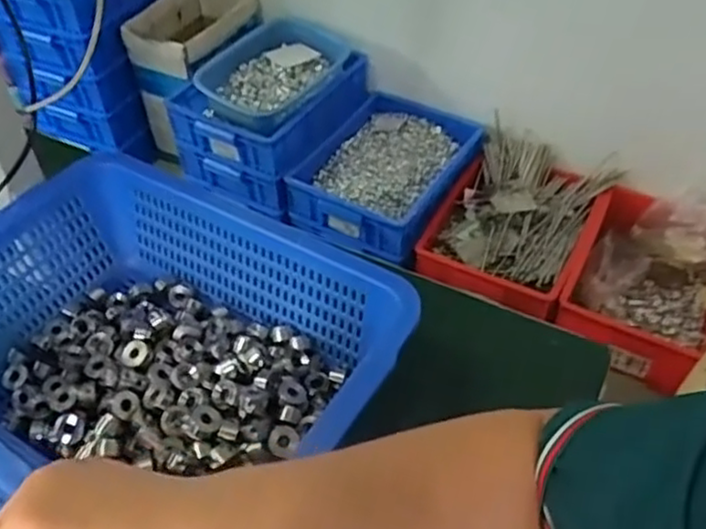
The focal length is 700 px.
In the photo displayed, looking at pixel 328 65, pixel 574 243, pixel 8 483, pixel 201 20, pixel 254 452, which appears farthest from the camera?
pixel 201 20

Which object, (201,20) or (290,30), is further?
(201,20)

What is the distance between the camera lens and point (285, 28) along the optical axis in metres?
1.787

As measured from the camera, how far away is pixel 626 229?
1.518 metres

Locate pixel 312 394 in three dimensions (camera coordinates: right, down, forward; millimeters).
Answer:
(-29, 93, 499)

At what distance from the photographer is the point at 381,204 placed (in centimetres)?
157.2

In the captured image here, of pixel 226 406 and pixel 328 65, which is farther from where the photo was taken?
pixel 328 65

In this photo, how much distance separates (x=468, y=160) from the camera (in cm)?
164.6

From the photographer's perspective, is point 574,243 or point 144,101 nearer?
point 574,243

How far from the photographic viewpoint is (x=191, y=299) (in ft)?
1.835

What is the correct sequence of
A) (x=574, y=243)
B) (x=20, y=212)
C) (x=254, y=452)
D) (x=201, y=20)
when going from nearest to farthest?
(x=254, y=452), (x=20, y=212), (x=574, y=243), (x=201, y=20)

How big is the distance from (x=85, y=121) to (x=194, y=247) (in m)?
1.524

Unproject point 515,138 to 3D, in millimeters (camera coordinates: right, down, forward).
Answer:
(382, -297, 1647)

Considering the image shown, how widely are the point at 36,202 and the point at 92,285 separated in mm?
80

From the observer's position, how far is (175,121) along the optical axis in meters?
1.696

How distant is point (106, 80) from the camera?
6.019 ft

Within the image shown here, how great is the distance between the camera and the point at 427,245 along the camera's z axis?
1.559 m

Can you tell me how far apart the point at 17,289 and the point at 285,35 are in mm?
1437

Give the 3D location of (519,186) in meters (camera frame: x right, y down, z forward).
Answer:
(0.386, -0.181, 1.627)

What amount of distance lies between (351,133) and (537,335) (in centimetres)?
131.1

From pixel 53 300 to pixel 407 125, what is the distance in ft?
4.407

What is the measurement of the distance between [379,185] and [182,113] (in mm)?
497

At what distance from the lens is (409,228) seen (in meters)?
1.485
